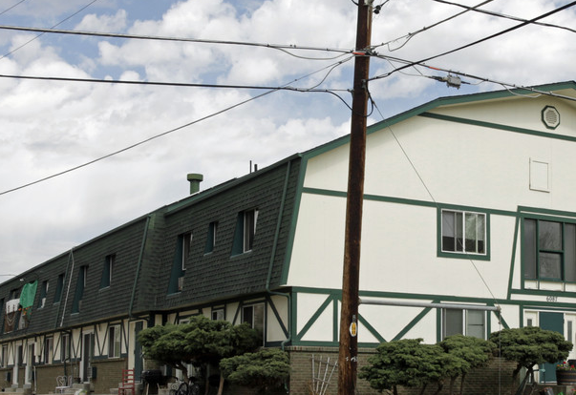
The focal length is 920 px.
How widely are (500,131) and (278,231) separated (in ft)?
27.6

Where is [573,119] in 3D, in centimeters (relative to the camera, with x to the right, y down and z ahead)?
(954, -262, 3025)

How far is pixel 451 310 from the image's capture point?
2729 centimetres

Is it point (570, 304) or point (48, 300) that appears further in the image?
point (48, 300)

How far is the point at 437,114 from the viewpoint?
2766 cm

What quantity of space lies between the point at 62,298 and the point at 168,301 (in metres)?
13.5

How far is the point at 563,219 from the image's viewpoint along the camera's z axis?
29.6 meters

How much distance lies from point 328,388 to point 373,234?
15.1ft

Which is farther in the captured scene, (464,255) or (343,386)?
(464,255)

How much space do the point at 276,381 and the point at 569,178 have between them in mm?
12236

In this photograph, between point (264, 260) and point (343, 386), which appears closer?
point (343, 386)

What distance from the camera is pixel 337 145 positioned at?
2572cm

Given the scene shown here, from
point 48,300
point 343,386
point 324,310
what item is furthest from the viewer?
point 48,300

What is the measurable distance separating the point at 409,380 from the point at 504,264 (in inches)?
261

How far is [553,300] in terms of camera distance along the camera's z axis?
1140 inches

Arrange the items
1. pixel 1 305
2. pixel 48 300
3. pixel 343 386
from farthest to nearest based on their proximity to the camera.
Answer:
pixel 1 305 → pixel 48 300 → pixel 343 386

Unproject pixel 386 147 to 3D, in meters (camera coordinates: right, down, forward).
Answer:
(2.87, -1.46, 26.76)

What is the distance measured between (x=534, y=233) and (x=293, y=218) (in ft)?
29.3

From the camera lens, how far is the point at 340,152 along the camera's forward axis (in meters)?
26.1

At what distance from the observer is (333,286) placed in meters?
25.6

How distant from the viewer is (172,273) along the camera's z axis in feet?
107

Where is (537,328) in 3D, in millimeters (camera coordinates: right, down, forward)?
(7211, 3791, 25965)

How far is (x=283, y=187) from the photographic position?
25735 millimetres
